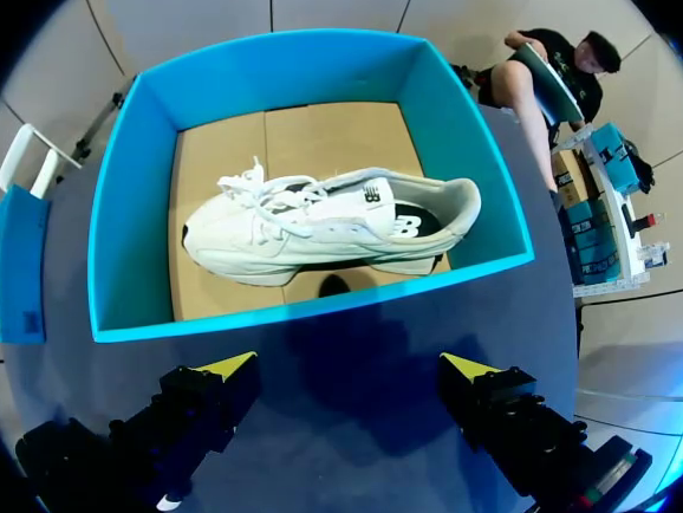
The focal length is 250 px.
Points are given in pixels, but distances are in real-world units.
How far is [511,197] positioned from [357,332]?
21.6 cm

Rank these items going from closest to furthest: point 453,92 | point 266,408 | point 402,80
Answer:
point 453,92
point 266,408
point 402,80

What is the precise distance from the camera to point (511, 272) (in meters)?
0.32

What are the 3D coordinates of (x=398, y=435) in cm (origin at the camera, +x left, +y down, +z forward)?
(-7.2, 23.0, 25.4)

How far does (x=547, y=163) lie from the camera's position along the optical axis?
61.6 centimetres

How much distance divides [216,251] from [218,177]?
13.3 cm

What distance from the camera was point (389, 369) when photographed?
271 mm

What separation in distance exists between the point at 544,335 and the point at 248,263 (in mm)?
460

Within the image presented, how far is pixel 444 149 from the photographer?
0.27 meters

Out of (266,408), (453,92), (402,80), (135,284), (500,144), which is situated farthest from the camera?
(500,144)

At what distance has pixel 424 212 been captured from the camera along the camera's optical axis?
0.26m

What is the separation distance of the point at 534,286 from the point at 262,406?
442 mm

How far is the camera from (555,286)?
330 millimetres

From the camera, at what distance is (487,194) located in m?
0.21

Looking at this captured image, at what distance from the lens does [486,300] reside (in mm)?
305

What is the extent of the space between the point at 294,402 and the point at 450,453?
0.800 ft

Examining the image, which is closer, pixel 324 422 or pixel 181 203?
pixel 324 422

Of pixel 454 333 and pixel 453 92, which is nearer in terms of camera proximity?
pixel 453 92

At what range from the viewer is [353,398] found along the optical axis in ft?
0.85

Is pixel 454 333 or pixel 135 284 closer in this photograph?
pixel 135 284

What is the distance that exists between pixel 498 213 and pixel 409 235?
0.311 ft

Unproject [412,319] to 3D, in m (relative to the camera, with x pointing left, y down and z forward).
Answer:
(-0.087, 0.076, 0.287)

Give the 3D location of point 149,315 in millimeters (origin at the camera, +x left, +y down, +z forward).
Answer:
(202, 58, 198)
